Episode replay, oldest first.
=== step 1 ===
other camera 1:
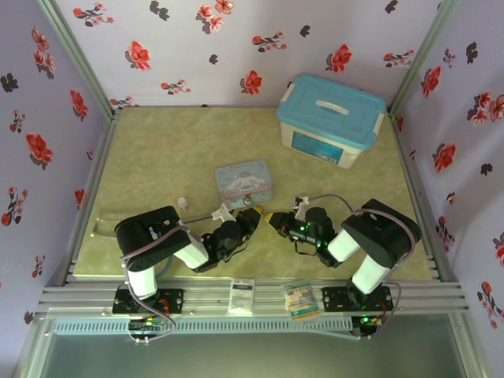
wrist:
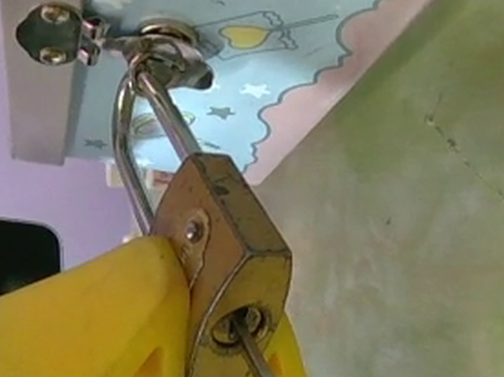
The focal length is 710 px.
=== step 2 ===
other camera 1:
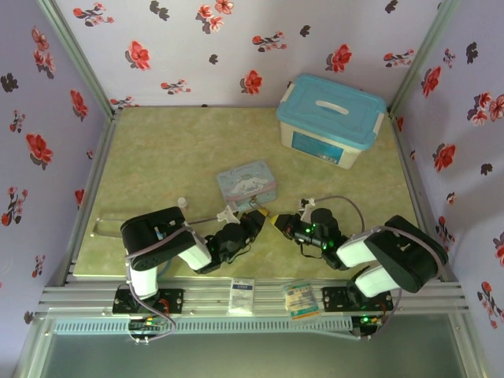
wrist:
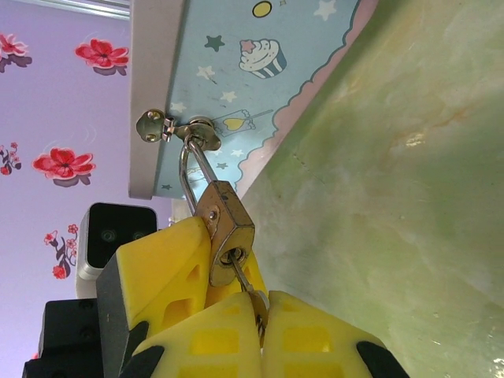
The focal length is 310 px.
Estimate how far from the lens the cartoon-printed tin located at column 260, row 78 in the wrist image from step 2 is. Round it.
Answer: About 13 cm
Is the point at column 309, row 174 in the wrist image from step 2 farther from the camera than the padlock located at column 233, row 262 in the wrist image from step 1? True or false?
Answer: True
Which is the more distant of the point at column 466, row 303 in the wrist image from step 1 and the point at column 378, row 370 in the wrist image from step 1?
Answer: The point at column 378, row 370 in the wrist image from step 1
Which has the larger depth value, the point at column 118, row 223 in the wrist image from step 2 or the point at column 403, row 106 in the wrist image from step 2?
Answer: The point at column 118, row 223 in the wrist image from step 2
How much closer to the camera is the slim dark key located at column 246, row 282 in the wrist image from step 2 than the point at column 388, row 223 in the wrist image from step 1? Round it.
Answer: 8 cm
